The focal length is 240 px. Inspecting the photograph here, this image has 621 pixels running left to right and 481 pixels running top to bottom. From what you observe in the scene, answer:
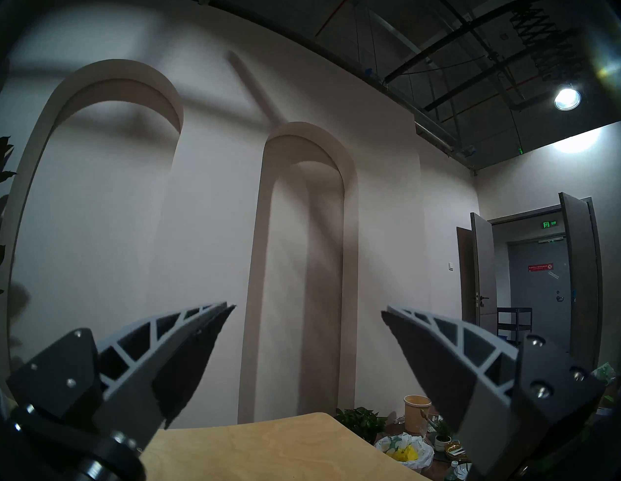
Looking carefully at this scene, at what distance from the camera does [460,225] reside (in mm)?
3169

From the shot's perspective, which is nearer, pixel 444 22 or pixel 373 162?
pixel 373 162

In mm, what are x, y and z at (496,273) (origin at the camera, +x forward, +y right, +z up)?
(4652, 3948, -699)

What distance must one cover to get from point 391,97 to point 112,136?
2563mm

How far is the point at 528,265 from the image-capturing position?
14.559ft

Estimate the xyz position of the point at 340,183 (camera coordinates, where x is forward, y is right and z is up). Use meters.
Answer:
(2.073, 0.267, 0.495)

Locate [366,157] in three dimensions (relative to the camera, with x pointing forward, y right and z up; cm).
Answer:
(202.5, 48.6, 71.0)

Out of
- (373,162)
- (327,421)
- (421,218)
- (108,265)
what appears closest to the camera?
(327,421)

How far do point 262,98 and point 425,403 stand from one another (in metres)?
2.478

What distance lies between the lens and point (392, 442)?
1.026 m

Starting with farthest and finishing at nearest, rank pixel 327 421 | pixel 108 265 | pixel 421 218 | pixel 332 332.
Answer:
pixel 421 218 → pixel 332 332 → pixel 108 265 → pixel 327 421

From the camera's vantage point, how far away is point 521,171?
313.5 cm

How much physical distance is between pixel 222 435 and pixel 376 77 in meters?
2.885

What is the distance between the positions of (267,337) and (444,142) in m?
3.419

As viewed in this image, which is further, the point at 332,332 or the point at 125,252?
the point at 332,332

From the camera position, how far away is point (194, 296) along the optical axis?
115.7 cm

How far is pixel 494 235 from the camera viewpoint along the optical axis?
512.7 cm

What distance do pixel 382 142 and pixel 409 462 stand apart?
7.629 feet

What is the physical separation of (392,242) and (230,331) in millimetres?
1435

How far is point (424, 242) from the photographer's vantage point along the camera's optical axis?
7.357ft

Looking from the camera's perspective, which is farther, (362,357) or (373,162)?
(373,162)

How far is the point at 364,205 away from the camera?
6.230 feet

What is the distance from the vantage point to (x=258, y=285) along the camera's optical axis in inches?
60.54
